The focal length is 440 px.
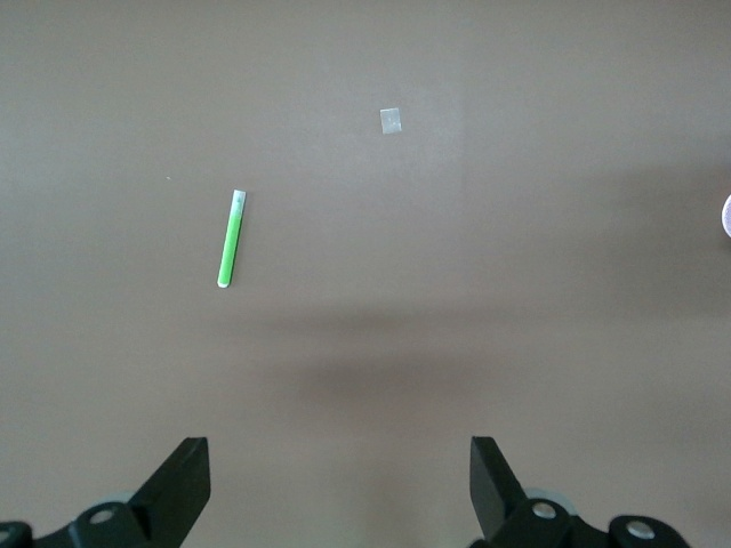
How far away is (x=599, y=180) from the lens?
56.4 centimetres

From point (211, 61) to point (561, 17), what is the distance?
43.7 centimetres

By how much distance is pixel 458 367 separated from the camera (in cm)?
60.9

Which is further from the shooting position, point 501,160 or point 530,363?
point 530,363

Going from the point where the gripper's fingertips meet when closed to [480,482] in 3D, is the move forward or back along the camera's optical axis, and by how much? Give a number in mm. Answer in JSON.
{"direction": "back", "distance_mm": 23}

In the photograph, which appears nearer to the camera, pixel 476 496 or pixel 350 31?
pixel 476 496

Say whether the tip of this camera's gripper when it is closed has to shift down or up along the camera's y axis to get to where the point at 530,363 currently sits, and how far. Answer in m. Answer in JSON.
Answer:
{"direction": "down", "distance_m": 0.054}

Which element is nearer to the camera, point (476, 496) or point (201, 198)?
point (476, 496)

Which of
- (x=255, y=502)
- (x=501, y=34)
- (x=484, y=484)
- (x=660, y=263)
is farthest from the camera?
(x=255, y=502)

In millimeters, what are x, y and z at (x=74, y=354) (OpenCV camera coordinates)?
(-421, 108, 628)

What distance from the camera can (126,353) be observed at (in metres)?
0.624

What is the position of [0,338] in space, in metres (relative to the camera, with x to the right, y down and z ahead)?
(-0.527, 0.085, 0.628)

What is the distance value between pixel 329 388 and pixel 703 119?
59.4 centimetres

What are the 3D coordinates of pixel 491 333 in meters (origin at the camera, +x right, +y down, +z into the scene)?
(0.166, 0.075, 0.600)

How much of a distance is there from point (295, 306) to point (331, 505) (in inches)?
11.95

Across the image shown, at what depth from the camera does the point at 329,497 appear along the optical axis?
64.8cm

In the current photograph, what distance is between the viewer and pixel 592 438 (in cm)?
61.8

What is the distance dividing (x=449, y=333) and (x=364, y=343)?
0.380 feet

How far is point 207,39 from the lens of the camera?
555mm

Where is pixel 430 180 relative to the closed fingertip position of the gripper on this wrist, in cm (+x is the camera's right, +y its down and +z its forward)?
(8.9, -18.9, 40.8)

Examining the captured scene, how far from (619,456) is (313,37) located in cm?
70.0

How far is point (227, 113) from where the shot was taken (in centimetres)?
56.8

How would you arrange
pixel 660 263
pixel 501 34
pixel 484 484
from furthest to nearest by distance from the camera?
pixel 660 263
pixel 501 34
pixel 484 484

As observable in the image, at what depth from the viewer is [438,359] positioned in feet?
1.996

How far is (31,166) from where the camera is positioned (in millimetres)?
588

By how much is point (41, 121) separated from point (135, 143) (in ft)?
0.418

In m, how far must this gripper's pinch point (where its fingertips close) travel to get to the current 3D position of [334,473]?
0.527
